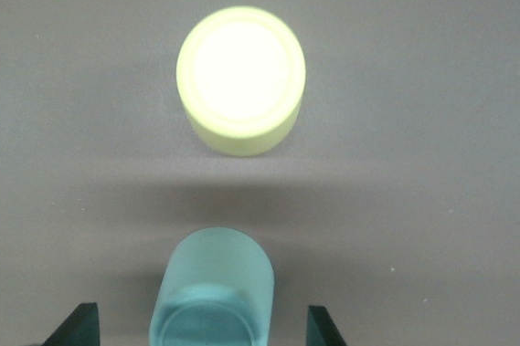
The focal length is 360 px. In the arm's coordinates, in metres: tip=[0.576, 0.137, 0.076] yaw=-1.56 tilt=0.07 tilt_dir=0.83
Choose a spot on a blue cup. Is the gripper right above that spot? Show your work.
Blue cup: at (210, 325)
Spot straight below the gripper: (206, 314)
Gap right in the picture ≈ 0.002 m
Gap up in the picture ≈ -0.004 m
Picture right, in the arm's axes = (cos(yaw), sin(yaw)) = (cos(-1.56), sin(-1.56)) = (0.011, -1.000)
Picture up, in the arm's axes = (-sin(yaw), cos(yaw)) = (1.000, 0.011)
Move = gap right × picture right + gap up × picture up = 0.002 × (0.011, -1.000) + (-0.004) × (1.000, 0.011) = (-0.004, -0.002) m
Target = tip + move = (0.576, 0.137) + (-0.004, -0.002) = (0.572, 0.135) m
Length of the move = √((-0.004)² + (-0.002)²) = 0.004 m
Lined up (within 0.02 m)? 0.004 < 0.02, so yes
